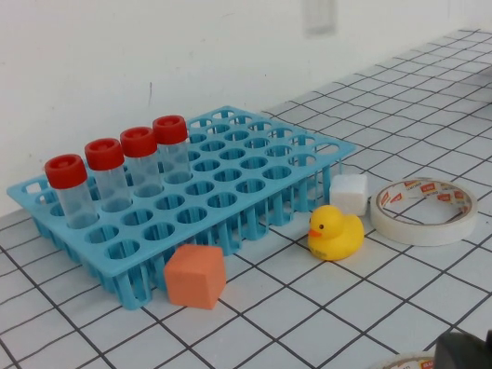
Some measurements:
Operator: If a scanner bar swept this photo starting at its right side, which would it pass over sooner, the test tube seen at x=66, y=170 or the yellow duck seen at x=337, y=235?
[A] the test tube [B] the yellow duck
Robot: [B] the yellow duck
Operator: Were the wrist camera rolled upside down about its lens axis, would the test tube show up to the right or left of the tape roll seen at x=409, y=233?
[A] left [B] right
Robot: [B] right
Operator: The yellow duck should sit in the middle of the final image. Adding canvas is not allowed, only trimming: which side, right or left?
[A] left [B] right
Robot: [A] left
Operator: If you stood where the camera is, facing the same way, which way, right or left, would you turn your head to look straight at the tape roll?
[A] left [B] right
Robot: [B] right
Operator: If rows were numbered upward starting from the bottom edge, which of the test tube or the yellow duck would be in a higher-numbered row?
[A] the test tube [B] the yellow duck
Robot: [A] the test tube
